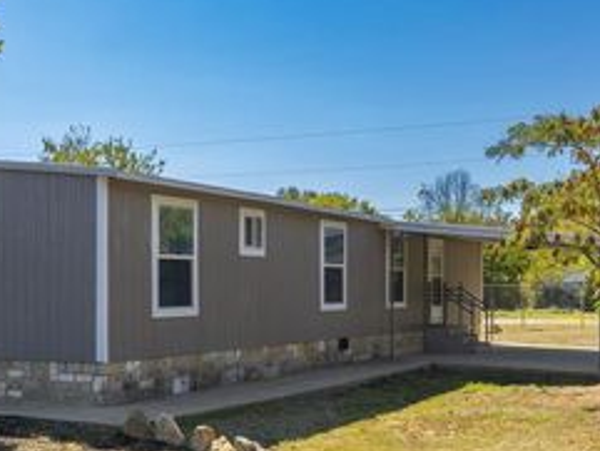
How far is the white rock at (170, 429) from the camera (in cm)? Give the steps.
Edges: (168, 413), (168, 446)
True size ≈ 28.4 cm
Apparent size = 446 - 413 = 33 px
Focal length ≈ 810 px
Depth = focal length · true size / apparent size = 810 · 28.4 / 33 = 697.1 cm
